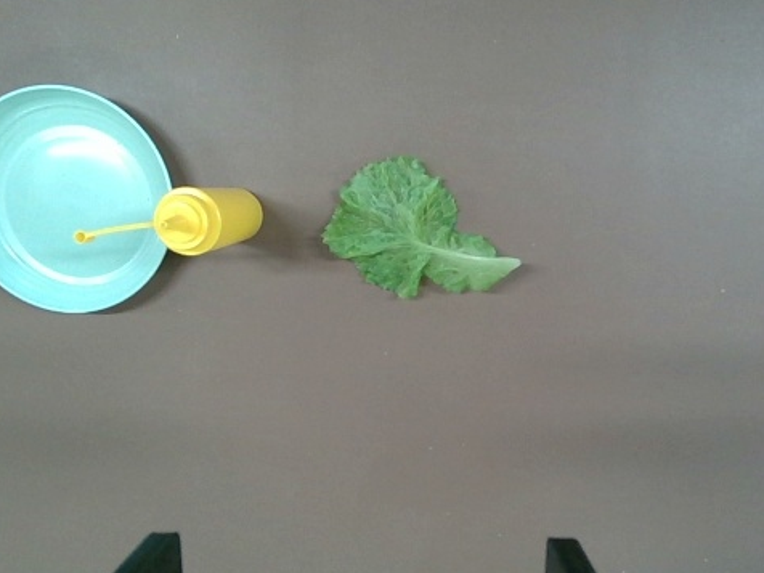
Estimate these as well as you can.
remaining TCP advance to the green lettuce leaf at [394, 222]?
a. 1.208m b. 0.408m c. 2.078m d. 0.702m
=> b
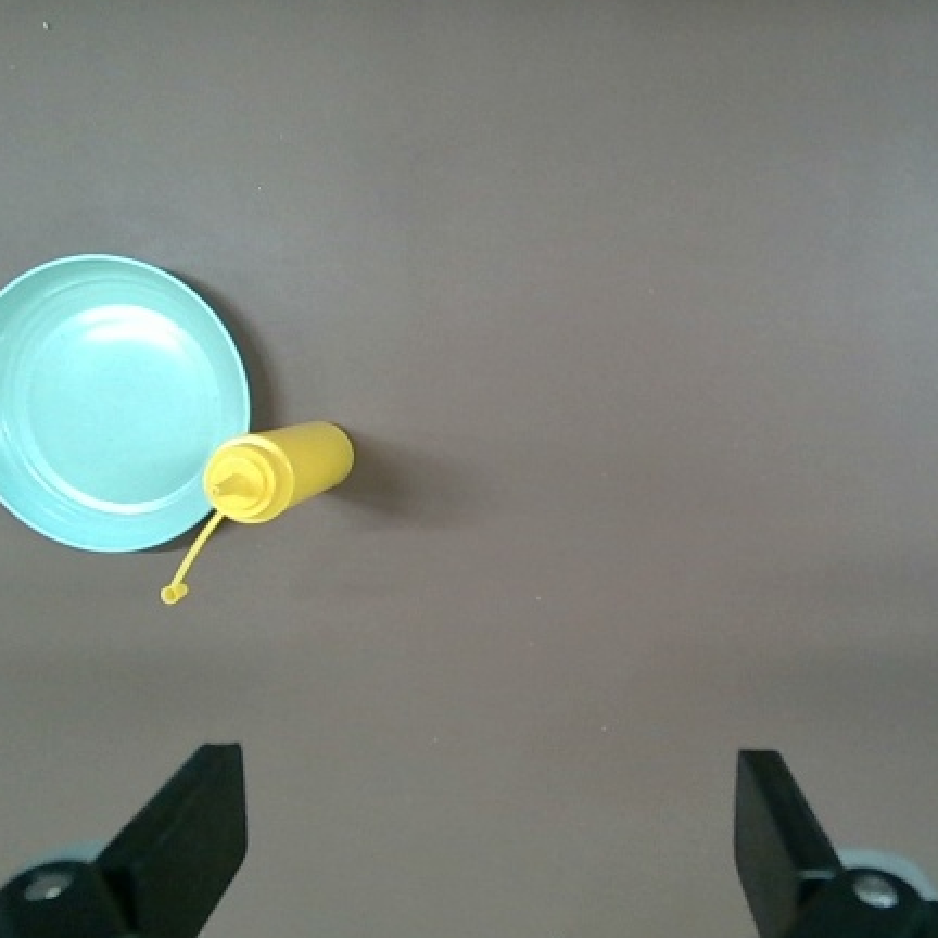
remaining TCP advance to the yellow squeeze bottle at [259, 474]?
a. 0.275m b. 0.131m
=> a
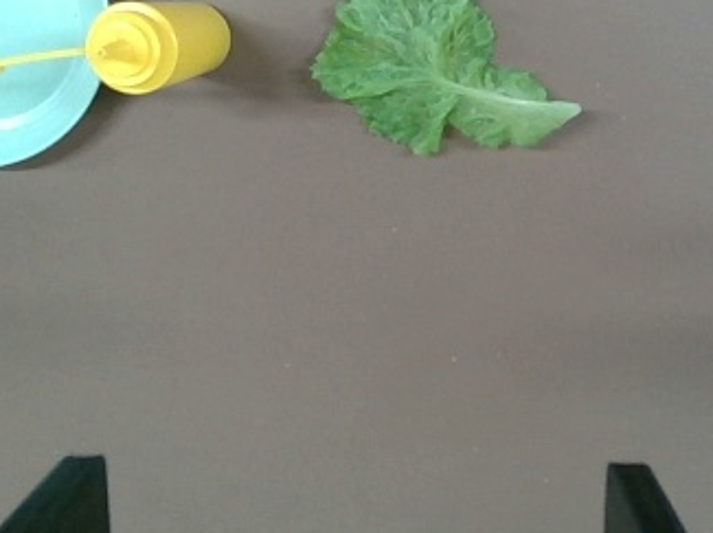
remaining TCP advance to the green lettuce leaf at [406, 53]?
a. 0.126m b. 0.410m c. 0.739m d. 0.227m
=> b
